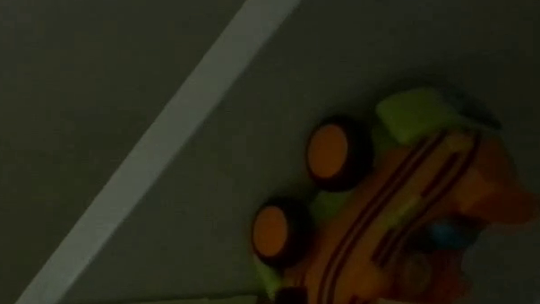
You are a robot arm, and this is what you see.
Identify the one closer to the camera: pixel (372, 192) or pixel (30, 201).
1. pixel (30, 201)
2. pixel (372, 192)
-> 2.
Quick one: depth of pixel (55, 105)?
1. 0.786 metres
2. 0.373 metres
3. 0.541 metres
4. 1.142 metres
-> 3.
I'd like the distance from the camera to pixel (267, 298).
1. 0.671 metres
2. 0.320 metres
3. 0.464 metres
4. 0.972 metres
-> 2.
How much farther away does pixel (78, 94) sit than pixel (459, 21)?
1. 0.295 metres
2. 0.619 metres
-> 1.
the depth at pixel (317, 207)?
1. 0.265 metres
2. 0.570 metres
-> 1.
